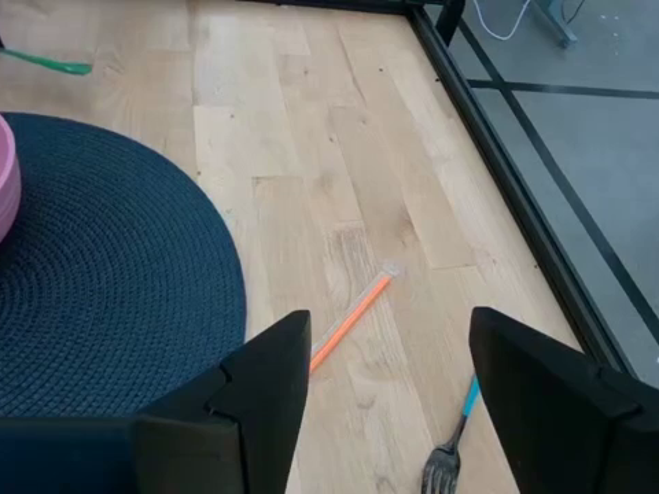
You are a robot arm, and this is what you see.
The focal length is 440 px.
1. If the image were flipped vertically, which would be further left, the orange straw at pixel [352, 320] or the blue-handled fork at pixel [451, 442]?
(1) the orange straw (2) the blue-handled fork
(1)
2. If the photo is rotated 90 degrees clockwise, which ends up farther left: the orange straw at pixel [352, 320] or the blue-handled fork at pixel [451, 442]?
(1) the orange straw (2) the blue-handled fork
(2)
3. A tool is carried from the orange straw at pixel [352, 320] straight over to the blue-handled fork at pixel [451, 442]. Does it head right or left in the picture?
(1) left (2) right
(2)
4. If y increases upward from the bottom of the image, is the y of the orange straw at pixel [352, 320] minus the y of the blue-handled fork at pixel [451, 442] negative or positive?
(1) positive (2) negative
(1)
